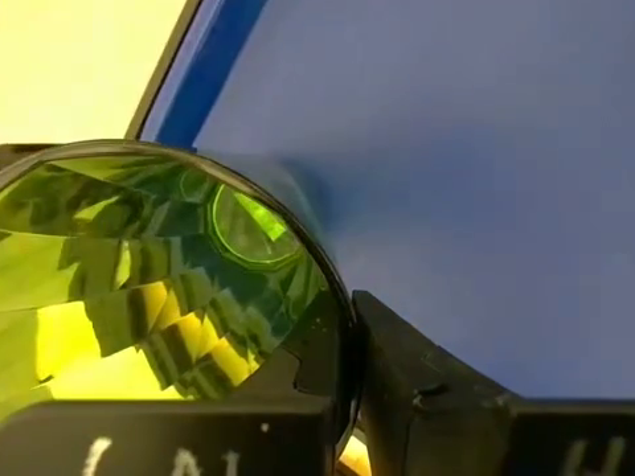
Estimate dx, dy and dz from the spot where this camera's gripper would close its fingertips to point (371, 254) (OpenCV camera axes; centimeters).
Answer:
(2.3, -1.1, 13.4)

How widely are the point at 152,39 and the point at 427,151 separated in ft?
0.569

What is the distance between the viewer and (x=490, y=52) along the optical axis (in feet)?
0.681

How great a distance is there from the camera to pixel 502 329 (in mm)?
234

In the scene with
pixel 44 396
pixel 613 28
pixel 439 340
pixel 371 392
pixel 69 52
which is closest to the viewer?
pixel 371 392

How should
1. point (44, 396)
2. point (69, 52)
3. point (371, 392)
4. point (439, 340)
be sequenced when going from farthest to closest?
point (69, 52)
point (439, 340)
point (44, 396)
point (371, 392)

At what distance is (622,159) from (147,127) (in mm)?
248

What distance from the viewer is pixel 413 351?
2.85 inches

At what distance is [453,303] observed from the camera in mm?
238

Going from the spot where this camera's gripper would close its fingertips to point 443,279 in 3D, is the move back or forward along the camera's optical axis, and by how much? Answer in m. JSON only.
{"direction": "forward", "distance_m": 0.126}

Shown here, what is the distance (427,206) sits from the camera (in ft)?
0.756

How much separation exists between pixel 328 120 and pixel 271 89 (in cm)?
3.7

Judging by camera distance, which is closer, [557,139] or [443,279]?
[557,139]

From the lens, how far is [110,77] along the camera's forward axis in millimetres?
263

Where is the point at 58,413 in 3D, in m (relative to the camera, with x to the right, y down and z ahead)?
(-0.021, 0.014, 0.034)

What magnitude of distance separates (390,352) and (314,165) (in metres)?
0.179

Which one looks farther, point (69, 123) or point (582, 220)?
point (69, 123)

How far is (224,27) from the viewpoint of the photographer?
22.5cm

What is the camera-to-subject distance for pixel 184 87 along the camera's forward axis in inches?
9.22

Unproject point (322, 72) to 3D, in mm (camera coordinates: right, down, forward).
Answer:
(2, -89, 230)

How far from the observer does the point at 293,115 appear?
0.238m

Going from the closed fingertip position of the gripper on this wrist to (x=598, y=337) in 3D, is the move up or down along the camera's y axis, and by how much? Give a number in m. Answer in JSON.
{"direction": "down", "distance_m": 0.032}

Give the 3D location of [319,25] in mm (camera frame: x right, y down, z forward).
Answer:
(1, -111, 225)

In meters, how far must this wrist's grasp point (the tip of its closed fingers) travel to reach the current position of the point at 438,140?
0.144

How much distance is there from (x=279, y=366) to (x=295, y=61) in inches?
7.95

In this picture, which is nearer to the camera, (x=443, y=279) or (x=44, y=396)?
(x=44, y=396)

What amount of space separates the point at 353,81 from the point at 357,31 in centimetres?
2.5
